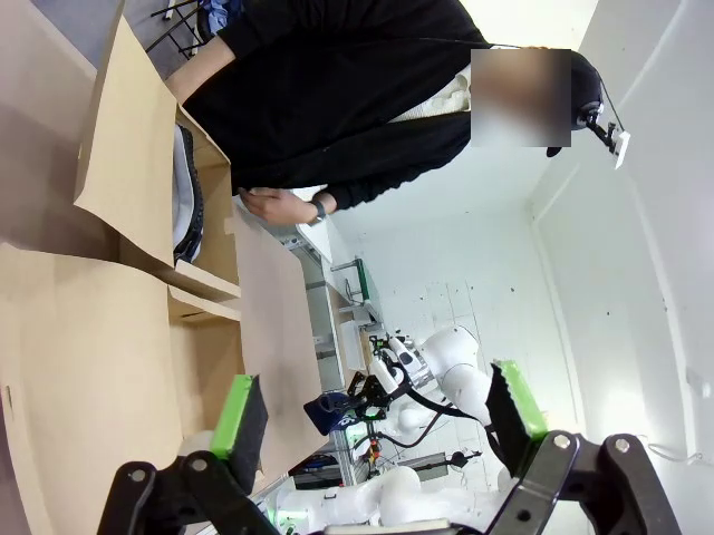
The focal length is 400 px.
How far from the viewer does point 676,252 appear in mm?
1826

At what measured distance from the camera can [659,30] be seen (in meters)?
1.50

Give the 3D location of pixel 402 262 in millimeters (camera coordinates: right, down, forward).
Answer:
(437, -105, 3873)

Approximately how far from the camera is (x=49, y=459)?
0.663 ft

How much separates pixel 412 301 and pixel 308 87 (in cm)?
312.1

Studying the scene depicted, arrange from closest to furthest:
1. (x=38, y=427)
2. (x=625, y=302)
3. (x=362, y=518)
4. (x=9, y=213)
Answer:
(x=38, y=427)
(x=9, y=213)
(x=362, y=518)
(x=625, y=302)

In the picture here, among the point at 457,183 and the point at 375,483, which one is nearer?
the point at 375,483

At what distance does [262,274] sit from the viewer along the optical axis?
94.7 centimetres

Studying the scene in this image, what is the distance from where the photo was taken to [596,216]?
268.8cm

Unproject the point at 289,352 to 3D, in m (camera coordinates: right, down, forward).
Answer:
(-0.172, 0.203, 1.015)

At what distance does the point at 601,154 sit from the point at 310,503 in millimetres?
2858

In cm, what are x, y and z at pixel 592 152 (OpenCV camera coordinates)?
(178.2, -91.6, 260.1)

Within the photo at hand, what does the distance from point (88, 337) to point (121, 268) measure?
0.258ft

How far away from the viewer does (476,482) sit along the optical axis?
2.92 metres

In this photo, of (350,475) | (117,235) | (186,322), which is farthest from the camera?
(350,475)

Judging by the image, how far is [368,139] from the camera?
79.4 cm

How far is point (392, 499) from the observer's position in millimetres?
893

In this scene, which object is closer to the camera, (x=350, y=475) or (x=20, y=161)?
(x=20, y=161)

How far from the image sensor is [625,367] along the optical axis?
2406 millimetres

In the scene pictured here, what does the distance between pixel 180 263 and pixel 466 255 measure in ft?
11.89

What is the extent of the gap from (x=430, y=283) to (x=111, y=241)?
11.418 ft

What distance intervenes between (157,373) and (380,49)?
65.2 cm

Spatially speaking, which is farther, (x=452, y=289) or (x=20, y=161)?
(x=452, y=289)
